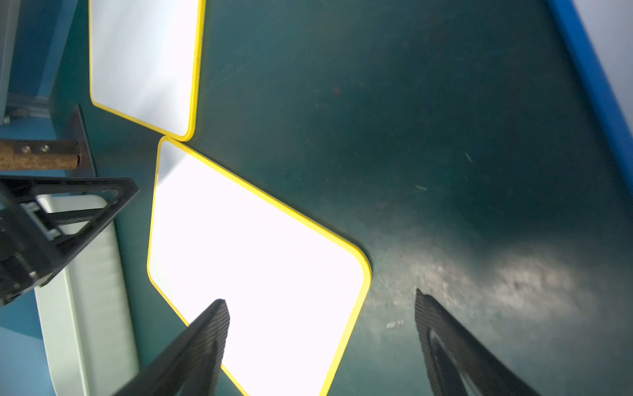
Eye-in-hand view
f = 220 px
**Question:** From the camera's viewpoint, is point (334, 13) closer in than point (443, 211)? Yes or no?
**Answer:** No

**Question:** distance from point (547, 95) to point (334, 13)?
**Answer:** 14 cm

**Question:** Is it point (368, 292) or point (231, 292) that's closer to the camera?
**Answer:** Point (368, 292)

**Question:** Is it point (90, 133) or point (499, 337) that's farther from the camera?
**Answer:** Point (90, 133)

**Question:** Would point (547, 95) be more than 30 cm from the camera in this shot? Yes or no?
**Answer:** No

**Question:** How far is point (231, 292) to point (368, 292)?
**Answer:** 16 cm

